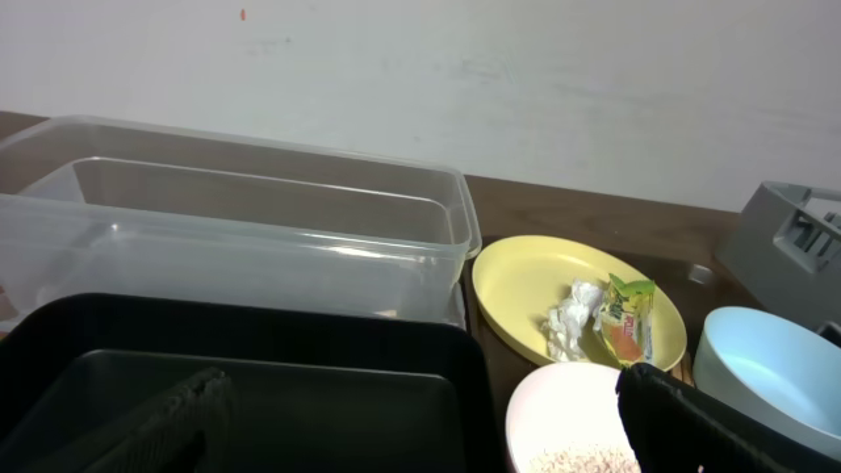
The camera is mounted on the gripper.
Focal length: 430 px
[request] Which way — right or left — should the gripper move to back off from the plate located at 527,268?
[reply] Left
[request] Is the straight-line separation between the black tray located at 363,392 and the gripper's fingertips more than 0.3 metres? Reply YES or NO.
[reply] NO
[request] Could you check whether the light blue bowl located at 766,368 is right or left of the gripper in this image?
[reply] Right
[request] quick one: in the image, would the light blue bowl located at 766,368 go down or up to get to the plate located at 527,268?
[reply] Up
[request] The plate located at 527,268 is the target. Does the black tray located at 363,392 need to go farther from the camera or closer to it to reach it? Answer with one word.
[reply] Farther
